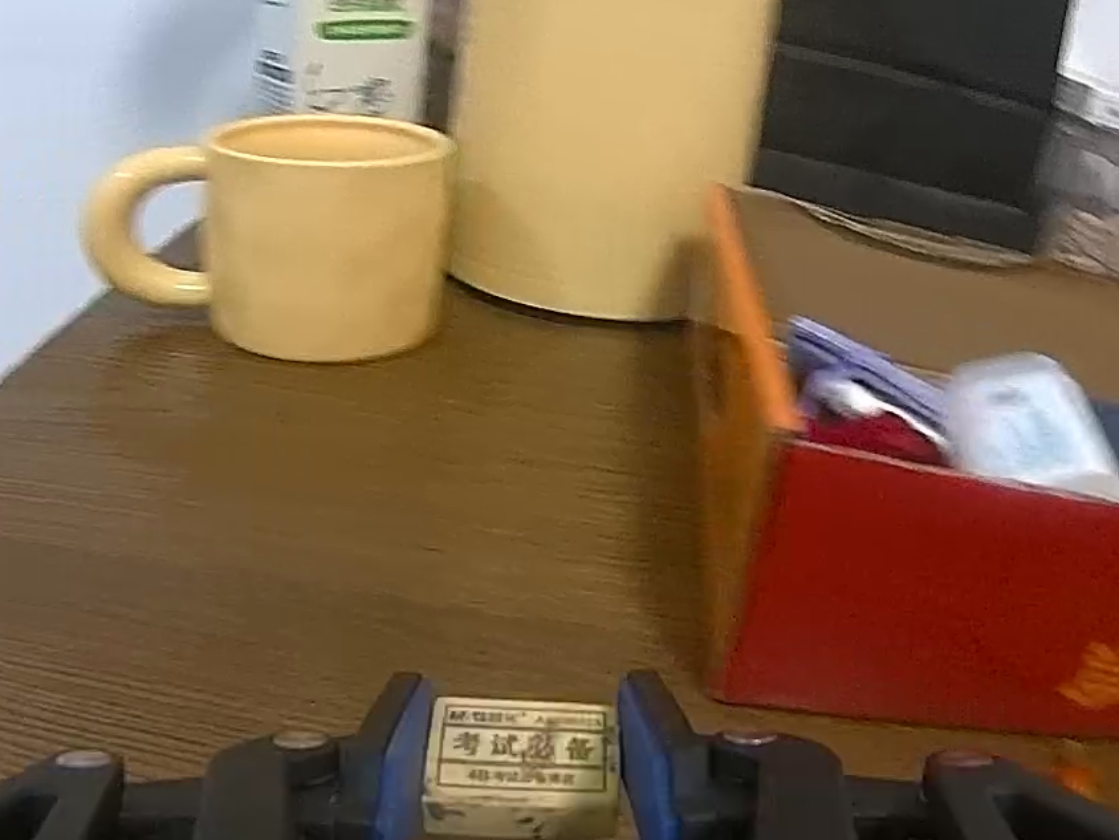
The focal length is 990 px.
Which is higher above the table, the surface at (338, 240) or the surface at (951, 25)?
surface at (951, 25)
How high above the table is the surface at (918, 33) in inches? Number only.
5.7
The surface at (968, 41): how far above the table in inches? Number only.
5.8
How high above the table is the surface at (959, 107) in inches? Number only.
4.2
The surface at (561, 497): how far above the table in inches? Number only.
0.0
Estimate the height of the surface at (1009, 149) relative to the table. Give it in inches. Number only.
3.6
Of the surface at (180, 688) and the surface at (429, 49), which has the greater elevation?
surface at (429, 49)
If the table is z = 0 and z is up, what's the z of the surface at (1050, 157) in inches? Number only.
3.6
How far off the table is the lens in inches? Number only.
6.0
